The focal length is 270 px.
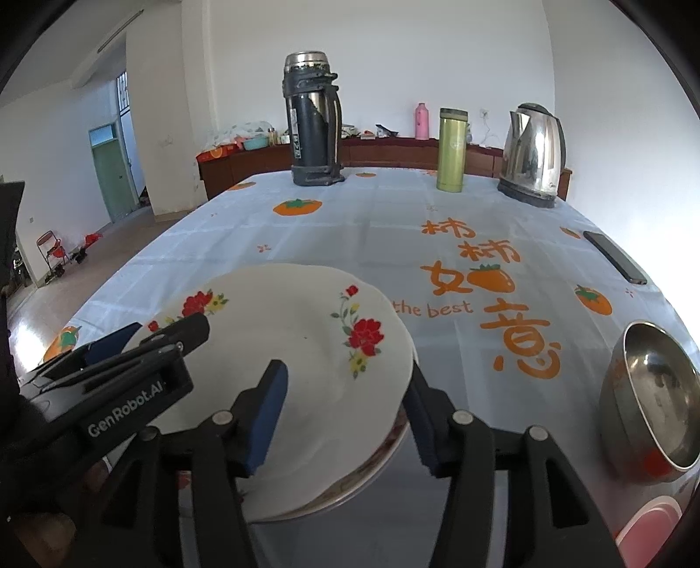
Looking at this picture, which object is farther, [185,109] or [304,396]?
[185,109]

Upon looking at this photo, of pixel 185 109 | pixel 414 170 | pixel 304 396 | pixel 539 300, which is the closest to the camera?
pixel 304 396

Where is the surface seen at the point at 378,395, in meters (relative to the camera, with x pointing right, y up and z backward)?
(0.015, -0.039, -0.103)

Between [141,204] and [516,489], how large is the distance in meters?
6.53

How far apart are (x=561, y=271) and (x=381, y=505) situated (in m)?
0.33

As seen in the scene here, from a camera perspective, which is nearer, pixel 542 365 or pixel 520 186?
pixel 542 365

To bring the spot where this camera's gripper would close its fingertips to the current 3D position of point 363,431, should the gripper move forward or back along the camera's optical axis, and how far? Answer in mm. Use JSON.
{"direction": "back", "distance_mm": 37}

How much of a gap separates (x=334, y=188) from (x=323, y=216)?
176mm

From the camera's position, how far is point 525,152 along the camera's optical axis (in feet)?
1.42

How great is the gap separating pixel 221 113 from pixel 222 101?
15.1 centimetres

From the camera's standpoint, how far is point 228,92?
2057mm

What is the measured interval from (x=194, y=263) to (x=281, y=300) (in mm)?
217

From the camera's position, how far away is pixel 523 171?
1.498ft

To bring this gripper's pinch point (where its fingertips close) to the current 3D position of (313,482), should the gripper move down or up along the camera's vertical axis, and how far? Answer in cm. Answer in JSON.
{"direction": "down", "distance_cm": 3.0}

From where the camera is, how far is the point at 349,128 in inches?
81.21

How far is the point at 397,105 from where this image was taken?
6.370 feet

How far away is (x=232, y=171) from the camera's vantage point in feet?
7.29

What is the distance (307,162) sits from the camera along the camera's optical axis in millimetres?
540

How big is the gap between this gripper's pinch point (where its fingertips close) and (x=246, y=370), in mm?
67

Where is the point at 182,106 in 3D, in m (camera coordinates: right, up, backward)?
(-1.898, 2.289, -2.134)

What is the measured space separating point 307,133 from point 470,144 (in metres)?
2.16

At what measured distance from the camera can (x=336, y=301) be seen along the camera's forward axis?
162mm

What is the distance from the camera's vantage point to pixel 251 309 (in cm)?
18.0

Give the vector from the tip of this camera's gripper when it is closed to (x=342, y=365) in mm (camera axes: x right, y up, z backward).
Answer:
(-1, 2, -7)

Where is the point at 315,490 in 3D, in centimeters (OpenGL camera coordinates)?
(-1.0, -6.8, -7.7)

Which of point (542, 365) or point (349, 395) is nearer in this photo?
point (349, 395)

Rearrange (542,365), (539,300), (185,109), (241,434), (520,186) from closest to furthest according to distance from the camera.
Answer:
(241,434)
(542,365)
(539,300)
(520,186)
(185,109)
